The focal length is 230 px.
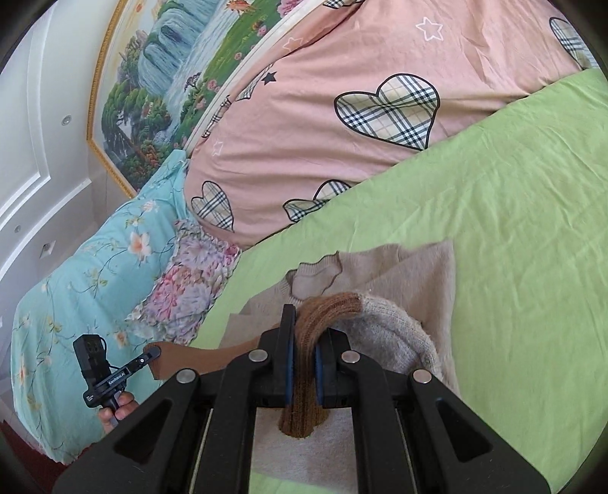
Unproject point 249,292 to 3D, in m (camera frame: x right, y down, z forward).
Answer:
(-0.132, 0.108, 0.583)

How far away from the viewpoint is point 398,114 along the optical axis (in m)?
0.374

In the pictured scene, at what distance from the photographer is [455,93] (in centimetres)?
28.2

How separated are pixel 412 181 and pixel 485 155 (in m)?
0.153

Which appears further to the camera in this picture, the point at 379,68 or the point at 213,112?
the point at 213,112

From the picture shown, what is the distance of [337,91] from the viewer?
381mm

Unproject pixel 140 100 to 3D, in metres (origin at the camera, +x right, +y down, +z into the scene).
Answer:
(-0.806, -0.752, 0.784)

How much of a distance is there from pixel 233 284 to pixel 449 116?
2.369 ft

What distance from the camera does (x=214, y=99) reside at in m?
0.699

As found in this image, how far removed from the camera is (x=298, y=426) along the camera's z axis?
3.38 inches

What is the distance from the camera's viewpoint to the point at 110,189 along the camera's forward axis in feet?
4.938

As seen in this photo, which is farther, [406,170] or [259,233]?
[259,233]

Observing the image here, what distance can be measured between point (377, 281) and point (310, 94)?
384mm

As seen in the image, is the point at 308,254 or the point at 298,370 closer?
the point at 298,370

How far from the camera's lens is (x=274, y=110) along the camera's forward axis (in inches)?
17.56

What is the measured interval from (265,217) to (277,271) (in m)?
0.194

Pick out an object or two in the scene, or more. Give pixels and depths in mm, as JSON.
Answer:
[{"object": "hem", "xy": [327, 308], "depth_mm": 97}, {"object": "framed landscape painting", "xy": [160, 99], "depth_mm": 756}, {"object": "neckline", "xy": [315, 277], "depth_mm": 427}]

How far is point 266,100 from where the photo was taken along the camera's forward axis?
442 millimetres
